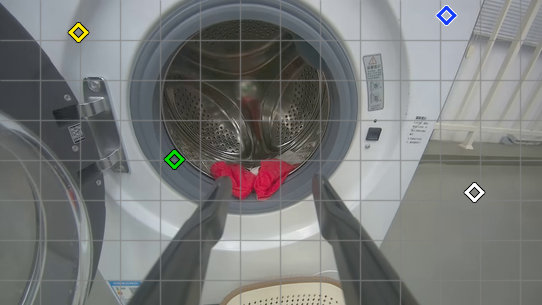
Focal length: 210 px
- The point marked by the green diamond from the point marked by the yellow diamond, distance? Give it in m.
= 0.204
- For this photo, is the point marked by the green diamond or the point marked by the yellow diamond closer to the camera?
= point marked by the yellow diamond
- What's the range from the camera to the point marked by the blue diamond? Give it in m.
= 0.251
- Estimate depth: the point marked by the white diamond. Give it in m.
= 1.088
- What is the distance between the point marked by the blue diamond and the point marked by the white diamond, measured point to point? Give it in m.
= 1.272
